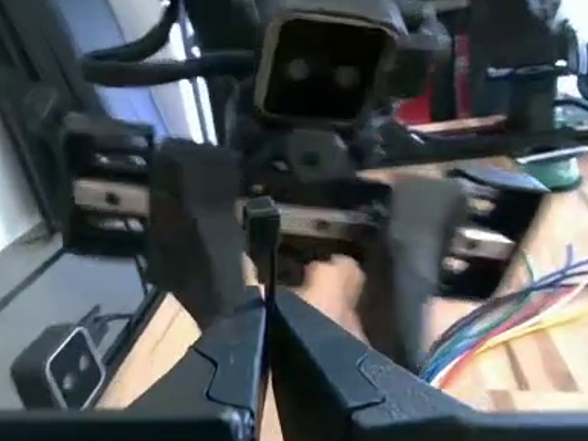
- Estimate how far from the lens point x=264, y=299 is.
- ~9.7 centimetres
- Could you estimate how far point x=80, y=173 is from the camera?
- ~18.3 centimetres
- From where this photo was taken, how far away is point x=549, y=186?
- ~51.1 centimetres
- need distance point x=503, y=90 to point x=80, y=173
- ~55.8 centimetres
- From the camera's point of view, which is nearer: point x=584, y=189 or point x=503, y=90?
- point x=584, y=189
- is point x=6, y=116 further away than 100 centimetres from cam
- yes
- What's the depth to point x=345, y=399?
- ~6.2 centimetres
